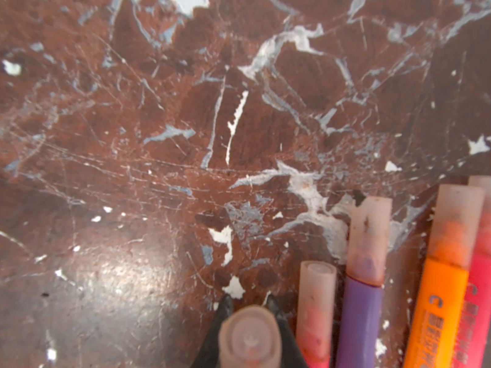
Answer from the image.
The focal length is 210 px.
How far across, left or right, is the stubby translucent pinkish cap at x=318, y=272 from the jaws? Use a full sentence.
=> The horizontal offset in the image from the tool tip to the stubby translucent pinkish cap at x=318, y=272 is 0.032 m to the right.
Move the end effector until it points at the orange pen at x=459, y=202 — how far in each direction, sideways and vertical? Use a full sentence.
=> Pointing the fingers straight at the orange pen at x=459, y=202 calls for a shift of 0.101 m to the right and 0.038 m up.
I want to know the distance between the gripper fingertips and the pen cap at x=371, y=215. Use a full sentence.
=> The pen cap at x=371, y=215 sits 0.067 m from the gripper's fingertips.
In the direction the gripper is pointing, how far off is the orange pen at x=459, y=202? Use a full sentence.
=> Ignoring sideways offset, the orange pen at x=459, y=202 is ahead of the fingertips along the tool axis by 0.020 m.
What is the vertical displacement of the stubby translucent pinkish cap at x=318, y=272 from the gripper axis in the gripper frame? Use a full sentence.
=> According to the wrist camera, the stubby translucent pinkish cap at x=318, y=272 sits relative to the claw's center line at 0.017 m up.
